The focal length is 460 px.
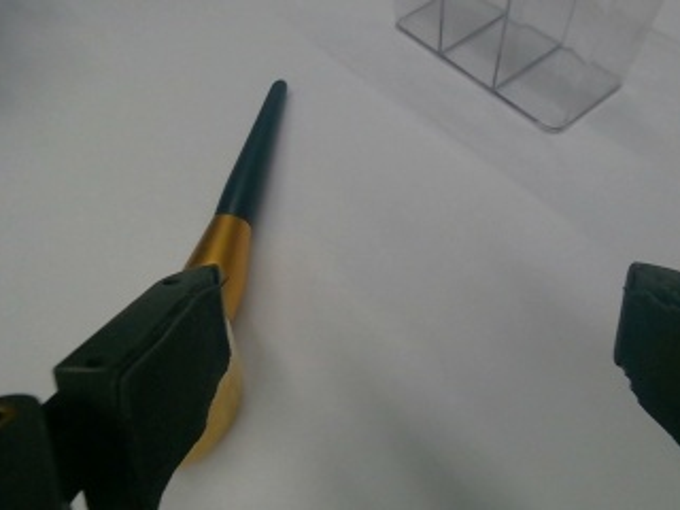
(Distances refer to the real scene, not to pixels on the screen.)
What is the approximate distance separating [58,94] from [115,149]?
65 mm

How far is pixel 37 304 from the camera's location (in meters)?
0.212

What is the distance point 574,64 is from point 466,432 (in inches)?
6.55

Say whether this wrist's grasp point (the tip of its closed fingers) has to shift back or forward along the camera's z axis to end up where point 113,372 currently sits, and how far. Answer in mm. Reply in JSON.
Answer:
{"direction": "back", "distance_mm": 50}

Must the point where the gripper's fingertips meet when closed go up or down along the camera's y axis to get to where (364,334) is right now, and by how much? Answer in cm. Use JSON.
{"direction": "down", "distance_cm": 2.6}

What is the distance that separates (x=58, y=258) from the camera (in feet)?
0.733

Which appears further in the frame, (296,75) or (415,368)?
(296,75)

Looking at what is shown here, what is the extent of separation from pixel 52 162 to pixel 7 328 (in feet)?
0.305

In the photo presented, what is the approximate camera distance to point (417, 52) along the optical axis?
26.9cm

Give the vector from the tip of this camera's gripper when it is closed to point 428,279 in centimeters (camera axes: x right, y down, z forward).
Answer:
(1.9, 0.4, 8.4)

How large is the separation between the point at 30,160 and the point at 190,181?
91 mm

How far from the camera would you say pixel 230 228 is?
0.199 m

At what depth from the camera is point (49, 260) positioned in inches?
8.81

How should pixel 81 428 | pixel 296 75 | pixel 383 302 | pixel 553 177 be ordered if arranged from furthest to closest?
pixel 296 75, pixel 553 177, pixel 383 302, pixel 81 428

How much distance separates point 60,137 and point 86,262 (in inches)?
3.47

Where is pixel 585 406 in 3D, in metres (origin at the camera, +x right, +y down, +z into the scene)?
(0.090, 0.056, 0.162)

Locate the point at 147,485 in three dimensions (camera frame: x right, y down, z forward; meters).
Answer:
(-0.027, 0.032, 0.067)

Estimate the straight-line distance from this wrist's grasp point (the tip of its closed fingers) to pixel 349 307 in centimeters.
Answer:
8.5

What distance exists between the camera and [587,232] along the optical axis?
0.197m

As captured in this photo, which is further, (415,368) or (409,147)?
(409,147)

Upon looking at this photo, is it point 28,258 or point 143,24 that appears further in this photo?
point 143,24

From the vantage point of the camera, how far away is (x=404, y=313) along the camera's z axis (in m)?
0.189

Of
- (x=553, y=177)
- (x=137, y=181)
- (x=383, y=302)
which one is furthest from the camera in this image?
(x=137, y=181)

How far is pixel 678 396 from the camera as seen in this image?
0.241ft

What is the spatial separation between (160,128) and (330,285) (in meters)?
0.137

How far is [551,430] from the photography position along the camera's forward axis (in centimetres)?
16.0

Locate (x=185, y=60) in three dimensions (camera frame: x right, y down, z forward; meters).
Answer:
(-0.092, -0.117, 0.285)
